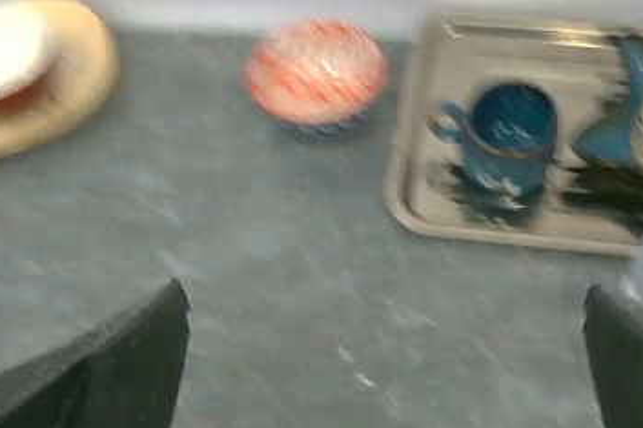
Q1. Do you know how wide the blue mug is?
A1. 82 mm

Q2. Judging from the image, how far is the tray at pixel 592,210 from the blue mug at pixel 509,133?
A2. 95 mm

